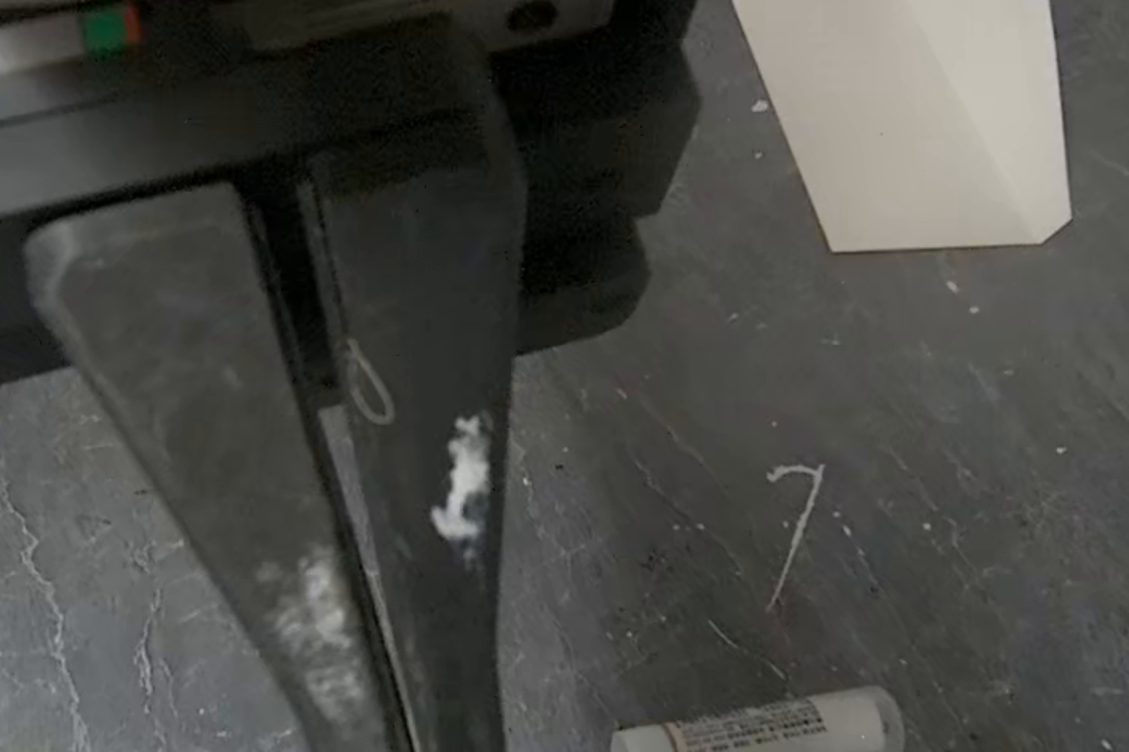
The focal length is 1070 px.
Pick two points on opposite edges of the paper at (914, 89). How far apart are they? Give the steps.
Physical size ≈ 13.9 cm
Opposite edges: (773, 103), (1057, 76)
Size in pixels = sqrt((1057 - 773)^2 + (103 - 76)^2) = 285 px
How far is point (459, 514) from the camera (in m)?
0.101
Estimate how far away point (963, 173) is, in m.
0.541
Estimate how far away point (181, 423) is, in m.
0.098
